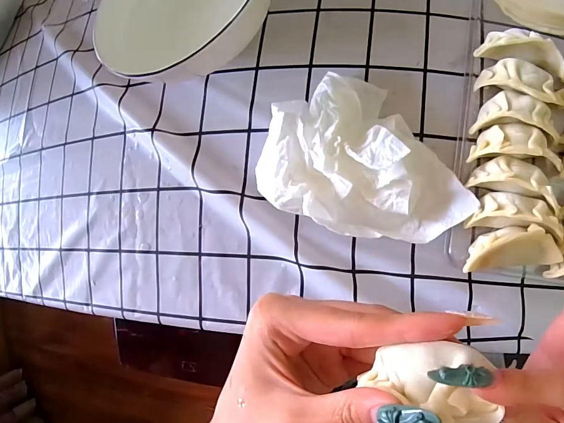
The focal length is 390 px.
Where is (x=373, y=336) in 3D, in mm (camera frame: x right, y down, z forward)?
(32, 45, 131)

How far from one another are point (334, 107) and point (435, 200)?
0.278 feet

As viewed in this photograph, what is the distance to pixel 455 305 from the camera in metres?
0.225

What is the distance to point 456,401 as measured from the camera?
0.105 m

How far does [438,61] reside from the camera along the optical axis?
0.765 feet

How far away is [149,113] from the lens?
0.288 meters

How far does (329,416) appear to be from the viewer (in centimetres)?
12.5

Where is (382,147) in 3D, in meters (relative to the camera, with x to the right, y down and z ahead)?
(0.056, -0.037, 0.213)

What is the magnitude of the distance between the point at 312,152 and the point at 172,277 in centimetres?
14.4

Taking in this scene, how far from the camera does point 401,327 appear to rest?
0.127m

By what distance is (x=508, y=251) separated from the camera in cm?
19.6

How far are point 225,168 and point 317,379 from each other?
0.520ft

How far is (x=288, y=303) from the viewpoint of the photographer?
0.154m

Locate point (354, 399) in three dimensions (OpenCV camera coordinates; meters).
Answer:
(0.024, 0.065, 0.120)

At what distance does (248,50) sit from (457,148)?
0.166 metres

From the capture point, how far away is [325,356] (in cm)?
16.6
